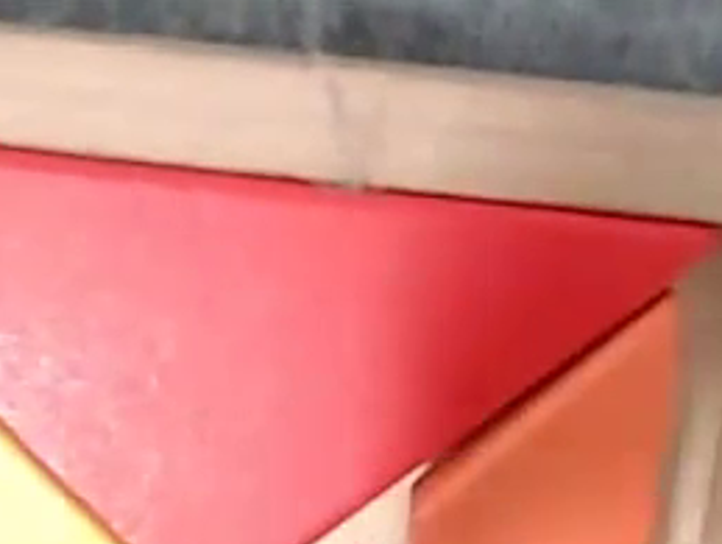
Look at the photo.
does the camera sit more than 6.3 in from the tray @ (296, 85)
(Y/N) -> N
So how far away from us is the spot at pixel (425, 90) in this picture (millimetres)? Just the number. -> 117
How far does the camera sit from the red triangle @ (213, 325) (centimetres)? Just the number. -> 12.6
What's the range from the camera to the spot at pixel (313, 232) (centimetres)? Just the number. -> 12.2
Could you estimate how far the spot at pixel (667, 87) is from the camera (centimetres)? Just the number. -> 12.4
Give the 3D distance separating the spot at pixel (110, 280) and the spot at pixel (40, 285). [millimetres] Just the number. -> 7
